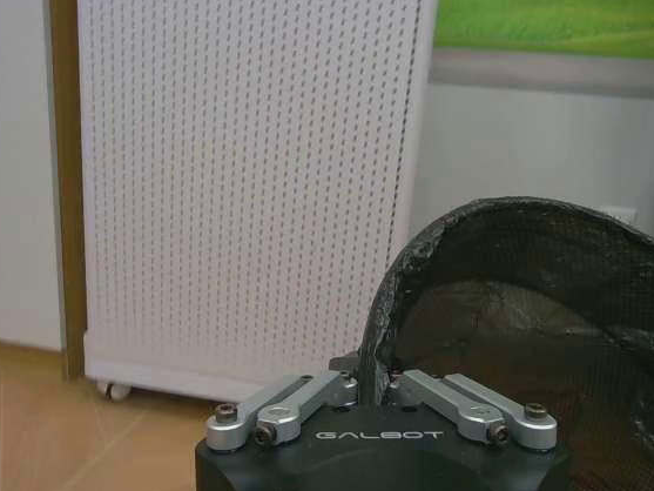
(1) Quick check: how far is the spot at pixel <177, 423> from the spot at pixel <202, 411>? Use cm.
Solution: 5.4 cm
(2) What depth does the camera see the spot at pixel <645, 121> at? Use cm.
Solution: 106.0 cm
(3) How far away from the viewer does the spot at pixel <177, 423> sit? Use cm.
Solution: 81.1 cm
(4) Tell me how far into the scene the spot at pixel <399, 173> sits, measured from the camera. Use cm.
Solution: 69.7 cm
(5) Find the distance between the spot at pixel <188, 82> and the camera. Use cm.
Solution: 71.7 cm
